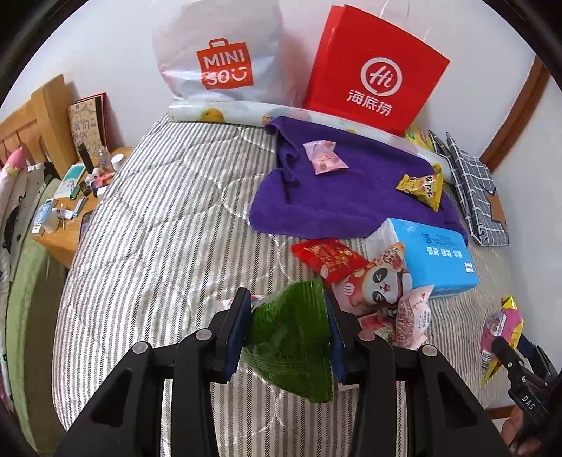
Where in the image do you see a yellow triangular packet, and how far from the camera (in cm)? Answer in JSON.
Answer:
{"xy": [423, 184], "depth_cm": 30.9}

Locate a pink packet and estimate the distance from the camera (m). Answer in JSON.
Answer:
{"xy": [324, 158], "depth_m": 0.298}

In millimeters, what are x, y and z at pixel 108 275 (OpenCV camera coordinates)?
(-186, 38, 168)

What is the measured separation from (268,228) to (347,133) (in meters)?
0.249

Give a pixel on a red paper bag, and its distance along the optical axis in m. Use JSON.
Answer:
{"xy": [376, 70], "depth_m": 0.283}

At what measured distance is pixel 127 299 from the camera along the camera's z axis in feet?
0.530

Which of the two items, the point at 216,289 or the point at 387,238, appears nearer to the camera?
the point at 216,289

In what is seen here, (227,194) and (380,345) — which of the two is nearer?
(380,345)

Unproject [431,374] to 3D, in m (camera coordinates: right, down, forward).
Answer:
(0.049, 0.045, 0.049)

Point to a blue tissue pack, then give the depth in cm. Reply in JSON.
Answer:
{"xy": [436, 253], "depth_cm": 20.0}

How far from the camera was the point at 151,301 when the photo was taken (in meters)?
0.170

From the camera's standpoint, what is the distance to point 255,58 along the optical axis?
0.829 ft

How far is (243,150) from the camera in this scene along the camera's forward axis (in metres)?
0.312

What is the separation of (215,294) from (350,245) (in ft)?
0.535

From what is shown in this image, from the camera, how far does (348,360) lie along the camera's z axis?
0.067 m

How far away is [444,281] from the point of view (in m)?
0.187

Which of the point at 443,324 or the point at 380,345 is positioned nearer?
the point at 380,345

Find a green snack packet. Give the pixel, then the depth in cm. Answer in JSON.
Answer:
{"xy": [291, 345], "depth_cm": 9.0}

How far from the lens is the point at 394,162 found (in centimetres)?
37.8

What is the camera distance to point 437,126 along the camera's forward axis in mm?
464

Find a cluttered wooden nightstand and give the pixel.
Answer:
(70, 211)

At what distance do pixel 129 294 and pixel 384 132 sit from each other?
1.591ft

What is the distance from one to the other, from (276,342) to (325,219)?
0.505ft
